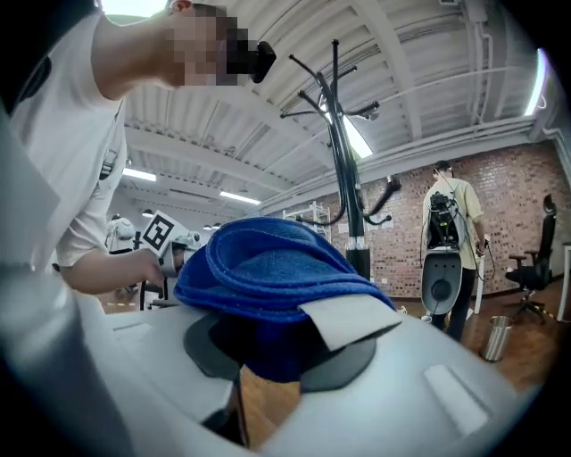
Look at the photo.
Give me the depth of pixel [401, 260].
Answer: 69 in
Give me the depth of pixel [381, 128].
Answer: 64 in
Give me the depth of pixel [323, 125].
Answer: 70 in
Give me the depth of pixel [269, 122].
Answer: 59 in
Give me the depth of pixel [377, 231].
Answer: 84 in
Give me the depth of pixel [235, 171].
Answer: 104 in
